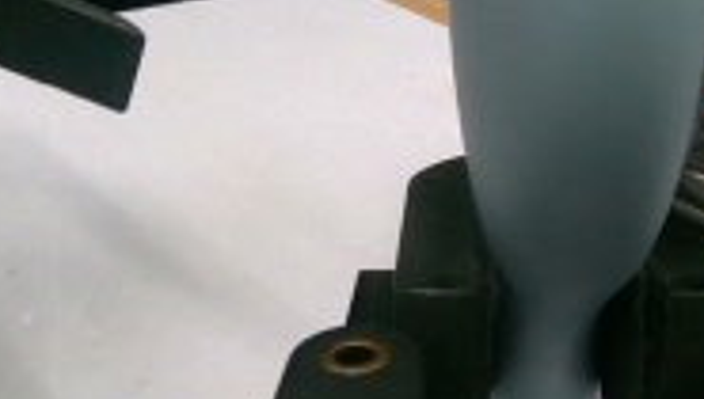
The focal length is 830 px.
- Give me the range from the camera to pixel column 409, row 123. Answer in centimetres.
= 41.6
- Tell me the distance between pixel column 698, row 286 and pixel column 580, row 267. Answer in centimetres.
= 1.1
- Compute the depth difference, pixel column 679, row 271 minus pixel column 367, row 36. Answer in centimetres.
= -44.4
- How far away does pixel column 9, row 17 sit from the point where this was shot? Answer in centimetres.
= 22.9
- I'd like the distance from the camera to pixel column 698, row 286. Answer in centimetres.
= 7.3
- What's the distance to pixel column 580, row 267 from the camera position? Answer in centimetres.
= 7.6
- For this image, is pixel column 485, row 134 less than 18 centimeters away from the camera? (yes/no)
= yes
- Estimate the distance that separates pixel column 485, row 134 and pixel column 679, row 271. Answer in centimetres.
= 2.3
